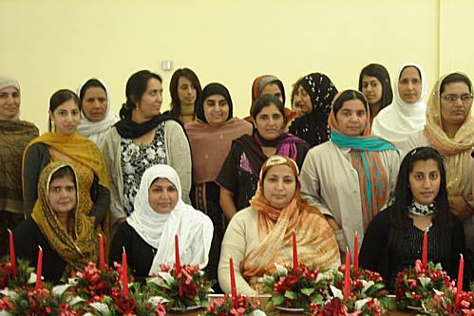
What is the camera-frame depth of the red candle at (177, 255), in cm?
258.6
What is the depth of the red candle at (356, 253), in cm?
245.1
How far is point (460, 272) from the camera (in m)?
2.173
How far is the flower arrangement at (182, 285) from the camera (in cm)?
256.1
